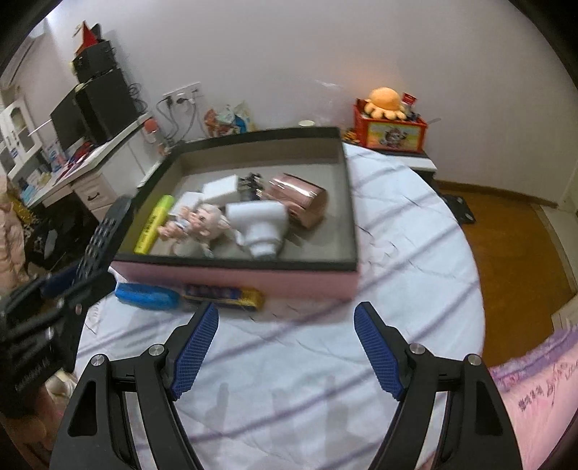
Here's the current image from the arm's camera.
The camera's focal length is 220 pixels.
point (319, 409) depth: 0.137 metres
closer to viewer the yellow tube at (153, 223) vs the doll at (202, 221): The doll
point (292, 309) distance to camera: 0.196 metres
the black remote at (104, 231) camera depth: 0.123 metres
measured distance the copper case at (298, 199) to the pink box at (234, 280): 0.099 metres
